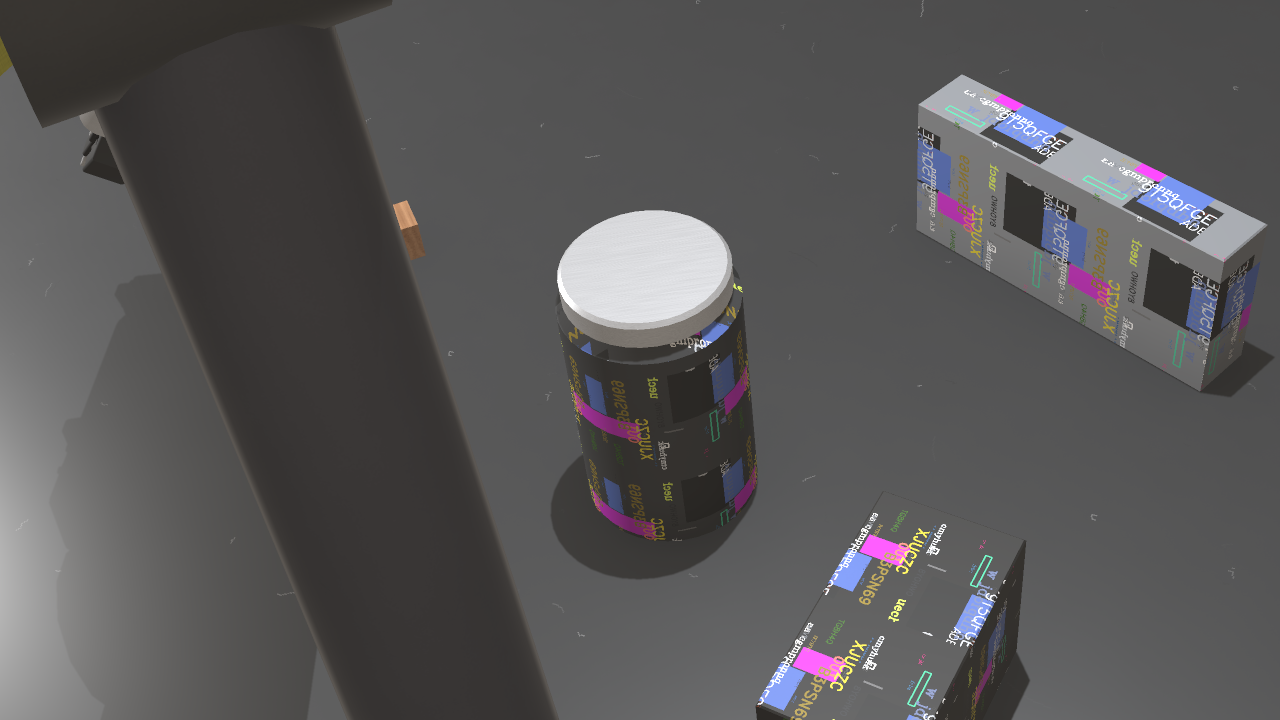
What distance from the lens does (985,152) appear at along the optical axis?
2.926ft

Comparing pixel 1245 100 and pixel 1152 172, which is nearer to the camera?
pixel 1152 172

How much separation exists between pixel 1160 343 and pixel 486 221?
39.7 cm

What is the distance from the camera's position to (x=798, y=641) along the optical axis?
2.258 ft

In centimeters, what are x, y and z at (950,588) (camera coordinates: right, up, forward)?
(12.8, -9.4, 69.9)

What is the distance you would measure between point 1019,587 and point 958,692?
0.229 ft

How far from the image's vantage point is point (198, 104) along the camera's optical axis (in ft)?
1.28

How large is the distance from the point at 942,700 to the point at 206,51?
40.5 centimetres

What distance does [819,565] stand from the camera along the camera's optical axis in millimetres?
815

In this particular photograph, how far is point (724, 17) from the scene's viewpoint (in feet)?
3.76

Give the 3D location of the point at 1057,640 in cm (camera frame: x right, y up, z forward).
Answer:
(18.9, -12.7, 77.1)

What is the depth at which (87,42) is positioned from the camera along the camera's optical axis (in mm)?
369

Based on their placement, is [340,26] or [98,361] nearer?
[98,361]

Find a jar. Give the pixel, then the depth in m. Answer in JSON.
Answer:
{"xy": [659, 373], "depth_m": 0.745}

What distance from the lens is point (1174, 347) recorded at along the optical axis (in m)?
0.86

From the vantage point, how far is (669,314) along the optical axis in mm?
732

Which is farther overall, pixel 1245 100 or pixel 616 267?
pixel 1245 100

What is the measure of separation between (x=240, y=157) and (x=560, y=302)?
375 mm
